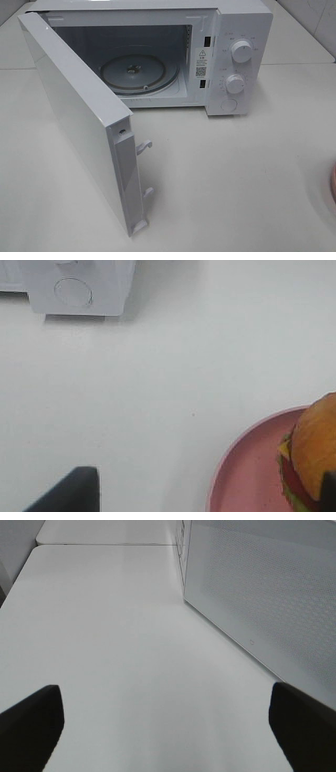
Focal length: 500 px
The white table at (224, 344) sits 19.4 inches from the camera.
Judging by eye, point (10, 410) is 17.8 inches from the camera.
Relative to the camera, point (223, 480) sits at a depth of 14.3 inches.
Looking at point (16, 310) and point (255, 477), the camera sits closer to point (255, 477).
Point (162, 470) appears at a camera distance of 15.6 inches.
The Euclidean distance from point (16, 310) to the white table at (224, 344) measures 8.7 inches.
